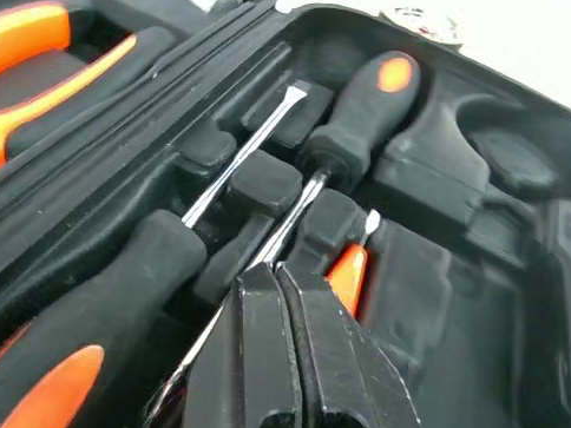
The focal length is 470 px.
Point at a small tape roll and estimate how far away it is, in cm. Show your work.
Pixel: (426, 19)
Endpoints: (396, 7), (460, 35)
Apparent size = sqrt((460 - 396)^2 + (35 - 7)^2) = 70 px
Actual size: about 3.2 cm
Depth = focal length * actual size / apparent size = 470 * 3.2 / 70 = 21.5 cm
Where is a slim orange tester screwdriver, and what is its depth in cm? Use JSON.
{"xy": [347, 277], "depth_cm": 11.8}
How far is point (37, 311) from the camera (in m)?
0.094
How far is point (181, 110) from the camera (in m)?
0.131
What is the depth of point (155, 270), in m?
0.103
